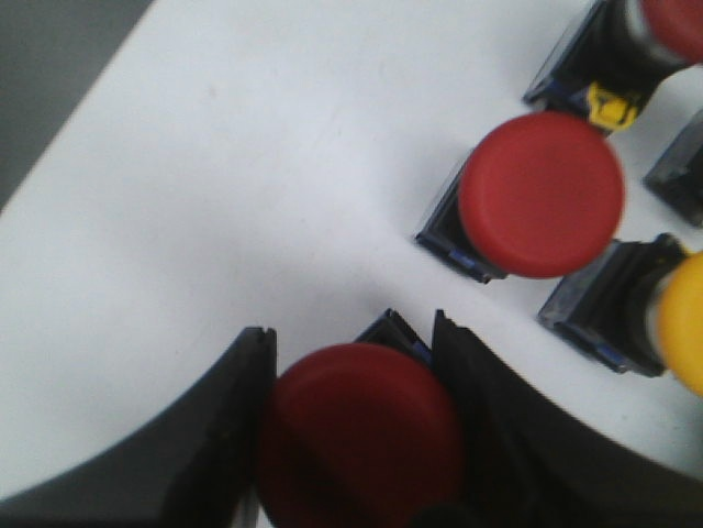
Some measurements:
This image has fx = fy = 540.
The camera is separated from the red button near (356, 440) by 9 cm.
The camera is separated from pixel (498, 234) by 13 cm.
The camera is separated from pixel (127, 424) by 20 cm.
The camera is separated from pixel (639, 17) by 13 cm.
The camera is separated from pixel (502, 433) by 7 cm.
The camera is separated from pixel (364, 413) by 9 cm.
